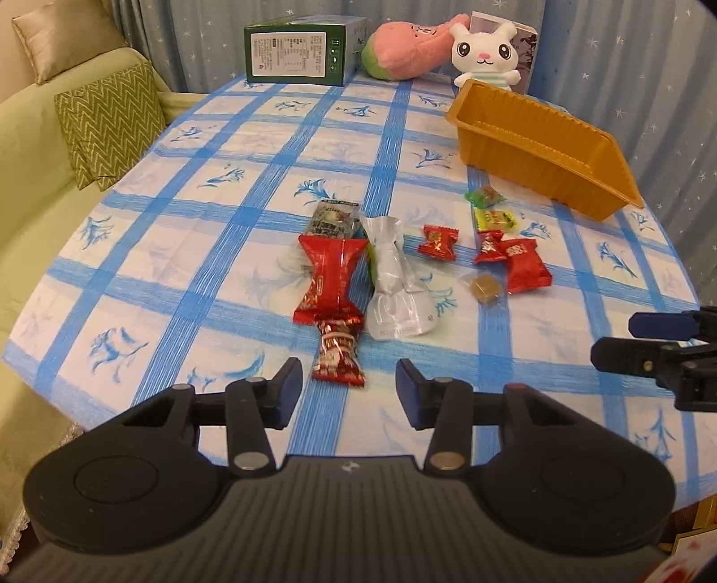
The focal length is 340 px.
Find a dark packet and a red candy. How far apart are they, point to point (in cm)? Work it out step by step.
Dark packet: pixel (334, 216), depth ≈ 28.8 cm
Red candy: pixel (440, 241), depth ≈ 27.8 cm
Offset across the image ≈ 9.3 cm
Depth offset = 28.8 - 27.8 = 1.0 cm
Straight-line distance = sqrt(offset across the image^2 + depth offset^2) = sqrt(9.3^2 + 1.0^2) = 9.4 cm
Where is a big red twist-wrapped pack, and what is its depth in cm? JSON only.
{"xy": [332, 279], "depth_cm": 22.9}
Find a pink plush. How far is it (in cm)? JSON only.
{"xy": [403, 48], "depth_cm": 51.6}
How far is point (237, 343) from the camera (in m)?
0.231
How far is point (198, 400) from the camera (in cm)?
8.7
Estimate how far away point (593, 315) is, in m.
0.256
